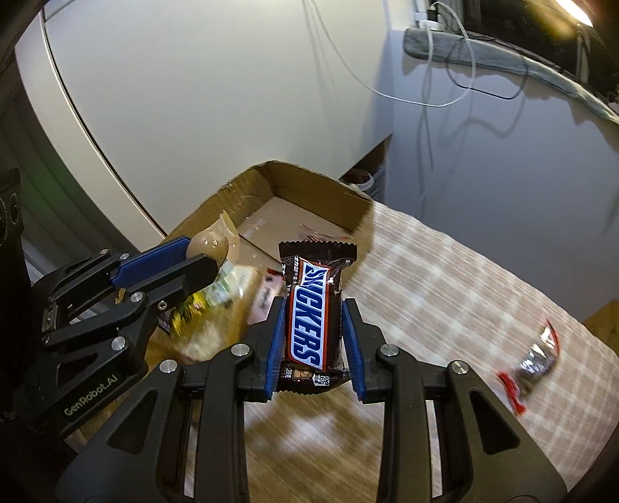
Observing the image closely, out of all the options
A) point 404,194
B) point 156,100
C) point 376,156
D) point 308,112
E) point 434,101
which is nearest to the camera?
point 156,100

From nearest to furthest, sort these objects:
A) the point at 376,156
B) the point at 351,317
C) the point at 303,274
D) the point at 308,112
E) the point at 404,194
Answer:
the point at 351,317, the point at 303,274, the point at 308,112, the point at 376,156, the point at 404,194

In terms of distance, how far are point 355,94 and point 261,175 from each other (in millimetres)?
310

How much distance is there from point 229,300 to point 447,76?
0.616 m

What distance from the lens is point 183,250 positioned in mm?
135

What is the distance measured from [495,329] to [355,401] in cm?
14.9

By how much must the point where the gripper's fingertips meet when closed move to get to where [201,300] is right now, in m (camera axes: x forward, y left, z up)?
(0.061, 0.097, -0.012)

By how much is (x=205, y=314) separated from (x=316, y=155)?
0.362m

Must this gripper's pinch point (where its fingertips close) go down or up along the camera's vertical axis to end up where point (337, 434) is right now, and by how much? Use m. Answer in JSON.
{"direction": "down", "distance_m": 0.120}

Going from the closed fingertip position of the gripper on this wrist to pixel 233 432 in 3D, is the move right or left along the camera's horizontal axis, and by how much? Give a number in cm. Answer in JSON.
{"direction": "left", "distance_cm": 2.0}

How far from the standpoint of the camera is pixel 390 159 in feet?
2.347

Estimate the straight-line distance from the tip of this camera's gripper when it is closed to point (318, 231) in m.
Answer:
0.156

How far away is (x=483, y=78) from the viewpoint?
12.61 inches

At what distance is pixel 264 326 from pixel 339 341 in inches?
1.42

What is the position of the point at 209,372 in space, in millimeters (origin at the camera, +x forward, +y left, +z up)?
(63, 32, -41)

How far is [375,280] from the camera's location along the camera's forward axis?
231mm

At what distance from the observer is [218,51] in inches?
8.10

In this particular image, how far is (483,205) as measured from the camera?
1.813 feet

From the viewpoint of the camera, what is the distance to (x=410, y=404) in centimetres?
5.0

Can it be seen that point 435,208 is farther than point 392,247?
Yes

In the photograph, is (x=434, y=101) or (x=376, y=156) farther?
(x=376, y=156)

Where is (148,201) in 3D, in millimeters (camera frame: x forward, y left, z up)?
(244, 202, 54)

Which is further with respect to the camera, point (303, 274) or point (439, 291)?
point (439, 291)

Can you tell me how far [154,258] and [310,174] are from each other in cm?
18.1

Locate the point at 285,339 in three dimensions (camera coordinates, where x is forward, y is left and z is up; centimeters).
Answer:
(10.3, 1.2, -4.3)

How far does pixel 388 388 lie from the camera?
63 millimetres

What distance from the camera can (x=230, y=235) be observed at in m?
0.134
